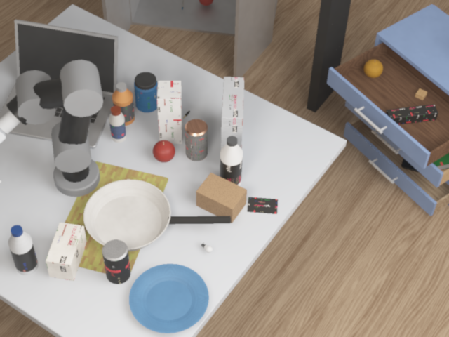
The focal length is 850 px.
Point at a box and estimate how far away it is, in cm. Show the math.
Position in the image: (221, 196)
Endpoints: (199, 187), (243, 208)
Size in pixels = √((243 - 199)² + (208 - 187)²) = 49 px
Real size ≈ 13.7 cm
Depth = focal length × real size / size in pixels = 850 × 13.7 / 49 = 237.7 cm
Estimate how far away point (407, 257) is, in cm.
312.7
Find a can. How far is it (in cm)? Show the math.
Position in the image: (196, 140)
Endpoints: (185, 140), (207, 140)
Size in pixels = 207 - 185 = 22 px
Real size ≈ 6.3 cm
Depth = focal length × real size / size in pixels = 850 × 6.3 / 22 = 243.4 cm
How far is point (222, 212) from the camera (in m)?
2.386
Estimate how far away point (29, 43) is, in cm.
264.9
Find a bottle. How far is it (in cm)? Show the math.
Position in the image: (231, 161)
Endpoints: (220, 160), (242, 160)
Size in pixels = 242 - 220 = 22 px
Real size ≈ 6.1 cm
Depth = focal length × real size / size in pixels = 850 × 6.1 / 22 = 235.7 cm
